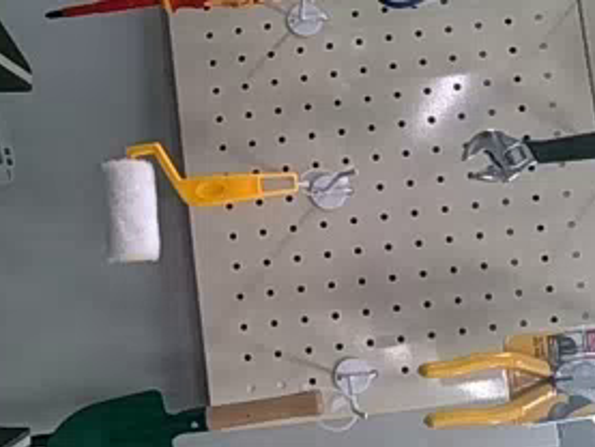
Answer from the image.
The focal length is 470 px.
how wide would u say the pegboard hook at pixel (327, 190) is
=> Approx. 45mm.
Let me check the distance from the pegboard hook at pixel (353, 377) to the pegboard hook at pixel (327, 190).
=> Approx. 176mm.
